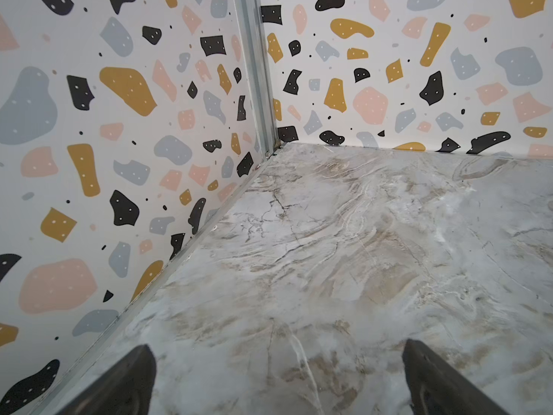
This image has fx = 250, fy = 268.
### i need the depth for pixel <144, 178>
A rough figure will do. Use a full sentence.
The camera is separated from pixel <144, 178> by 320 mm.

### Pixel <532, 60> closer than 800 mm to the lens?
yes

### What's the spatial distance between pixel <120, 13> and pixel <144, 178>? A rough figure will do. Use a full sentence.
A straight line from pixel <120, 13> to pixel <144, 178> would be 165 mm long.

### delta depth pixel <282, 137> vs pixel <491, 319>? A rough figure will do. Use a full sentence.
Along the depth axis, pixel <282, 137> lies beyond pixel <491, 319> by 363 mm.

